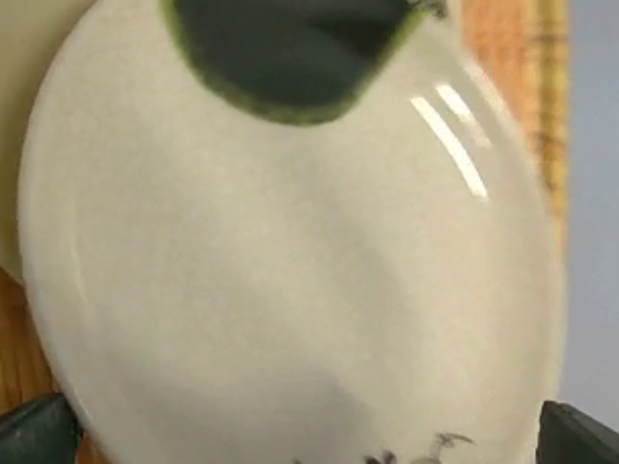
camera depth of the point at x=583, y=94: 377 millimeters.
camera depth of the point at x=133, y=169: 163 millimeters.
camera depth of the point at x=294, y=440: 166 millimeters.
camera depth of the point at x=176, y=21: 174 millimeters.
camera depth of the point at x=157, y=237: 164 millimeters.
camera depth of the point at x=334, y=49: 190 millimeters.
